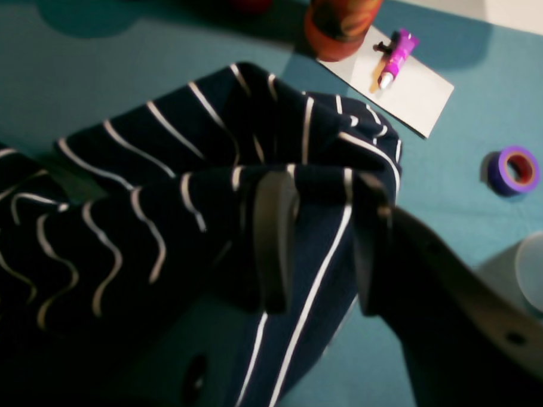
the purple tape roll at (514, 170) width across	58 millimeters
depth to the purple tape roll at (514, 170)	351 millimeters
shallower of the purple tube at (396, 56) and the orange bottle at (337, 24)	the orange bottle
